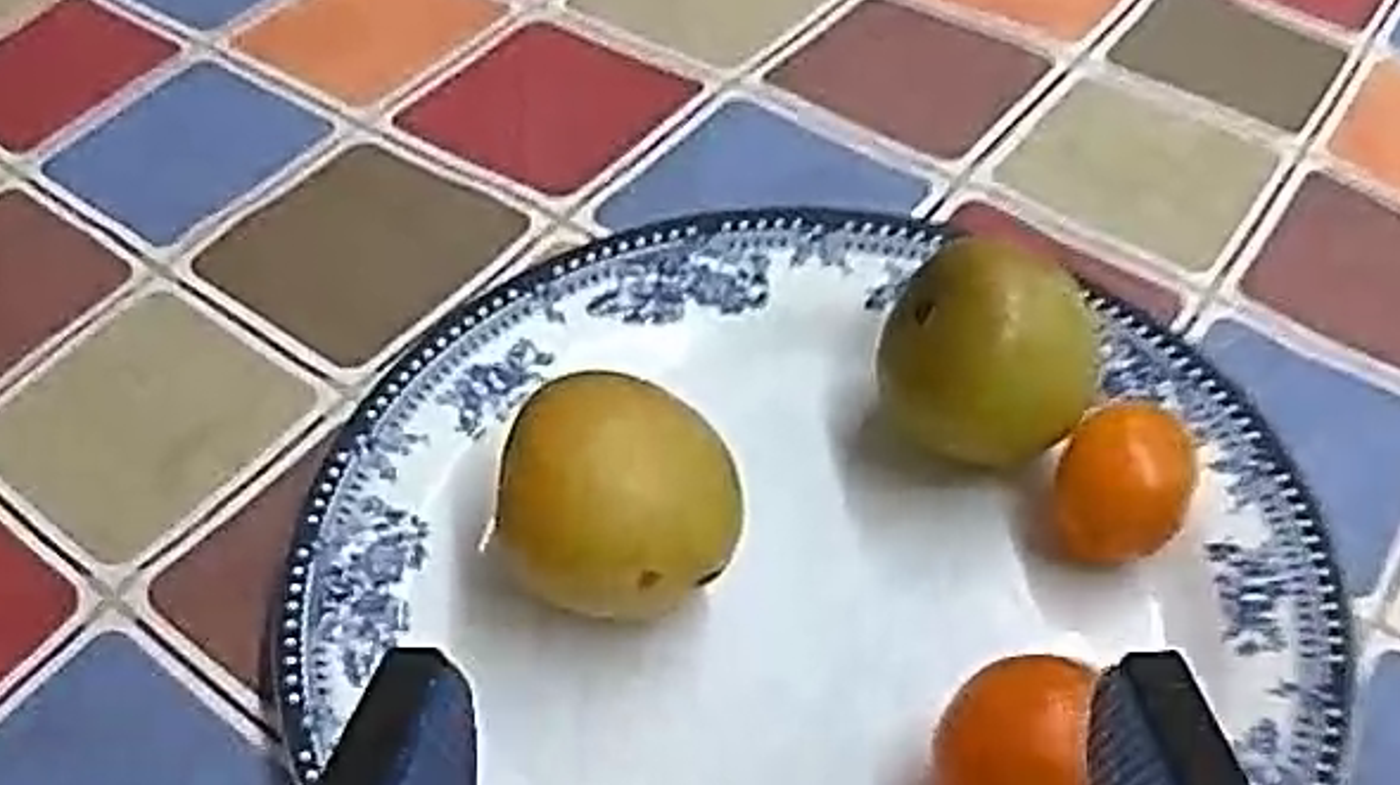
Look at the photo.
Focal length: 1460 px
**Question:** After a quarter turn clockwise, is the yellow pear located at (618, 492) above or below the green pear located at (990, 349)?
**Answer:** Above.

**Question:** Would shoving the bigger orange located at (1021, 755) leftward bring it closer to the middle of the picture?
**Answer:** Yes.

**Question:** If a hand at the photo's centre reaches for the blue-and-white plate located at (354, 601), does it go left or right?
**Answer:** Left.

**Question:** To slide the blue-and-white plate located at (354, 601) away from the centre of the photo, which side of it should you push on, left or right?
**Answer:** Right.

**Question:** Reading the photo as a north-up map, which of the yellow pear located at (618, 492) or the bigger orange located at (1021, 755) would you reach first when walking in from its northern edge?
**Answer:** The yellow pear.

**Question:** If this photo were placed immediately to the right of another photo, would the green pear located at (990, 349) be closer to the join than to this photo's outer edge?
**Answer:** No.

